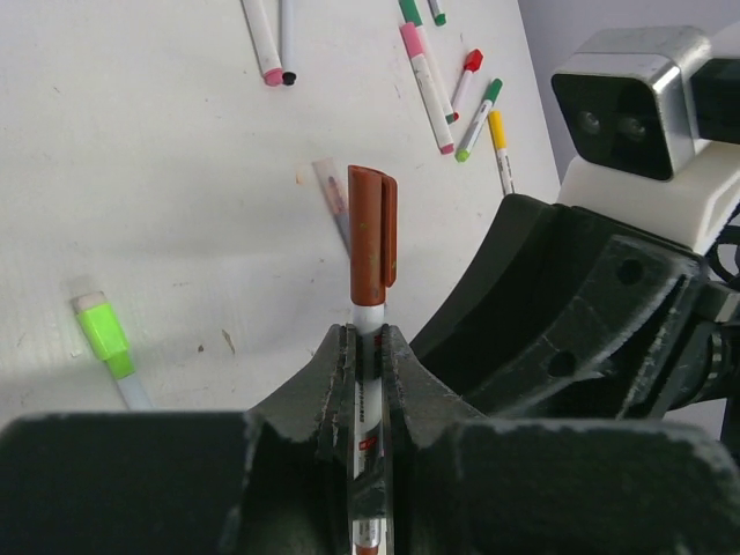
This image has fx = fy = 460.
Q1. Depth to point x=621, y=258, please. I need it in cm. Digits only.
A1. 13.4

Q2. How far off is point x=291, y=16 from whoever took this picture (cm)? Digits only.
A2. 31.6

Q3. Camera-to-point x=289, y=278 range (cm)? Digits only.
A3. 28.8

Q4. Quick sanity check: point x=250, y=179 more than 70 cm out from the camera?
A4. No.

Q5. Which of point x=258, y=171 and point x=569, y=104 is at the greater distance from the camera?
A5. point x=258, y=171

